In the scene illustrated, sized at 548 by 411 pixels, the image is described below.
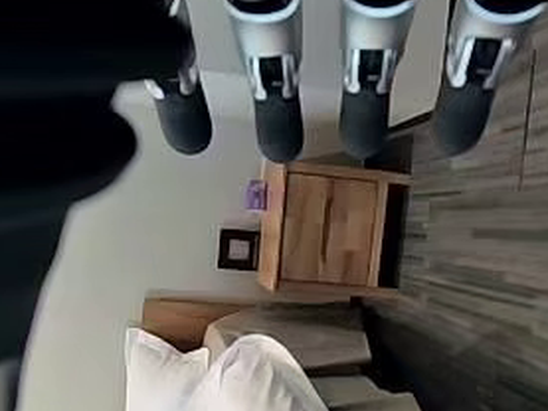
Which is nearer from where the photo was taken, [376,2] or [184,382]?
[376,2]

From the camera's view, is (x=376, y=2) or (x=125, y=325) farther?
(x=125, y=325)

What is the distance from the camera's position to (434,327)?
4.765 feet

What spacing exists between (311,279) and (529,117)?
2.361 ft

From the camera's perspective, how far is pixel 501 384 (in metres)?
1.168

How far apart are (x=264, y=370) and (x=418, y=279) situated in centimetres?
63.0

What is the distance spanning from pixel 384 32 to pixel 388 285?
5.395ft

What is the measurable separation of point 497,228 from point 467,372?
312mm

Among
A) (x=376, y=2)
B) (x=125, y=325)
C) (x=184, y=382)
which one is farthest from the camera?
(x=125, y=325)

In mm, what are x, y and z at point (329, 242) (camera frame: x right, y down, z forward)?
(152, 101, 1686)

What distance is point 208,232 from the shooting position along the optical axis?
1.836m

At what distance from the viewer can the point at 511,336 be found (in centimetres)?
115.8

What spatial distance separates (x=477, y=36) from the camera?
0.130m

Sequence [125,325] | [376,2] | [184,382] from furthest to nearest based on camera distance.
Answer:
[125,325] > [184,382] > [376,2]

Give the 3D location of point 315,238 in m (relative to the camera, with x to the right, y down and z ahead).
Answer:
(0.113, 0.089, 1.677)

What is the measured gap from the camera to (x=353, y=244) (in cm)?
170.0

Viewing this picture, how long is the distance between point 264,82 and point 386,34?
3.2cm

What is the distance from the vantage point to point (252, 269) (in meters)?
1.857

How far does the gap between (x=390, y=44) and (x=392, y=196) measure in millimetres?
1663

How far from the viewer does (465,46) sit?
5.38 inches

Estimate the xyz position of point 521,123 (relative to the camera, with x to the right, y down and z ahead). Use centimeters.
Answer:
(47.6, -15.6, 121.5)

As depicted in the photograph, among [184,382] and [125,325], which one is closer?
[184,382]

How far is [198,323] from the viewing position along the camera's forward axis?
1780 millimetres
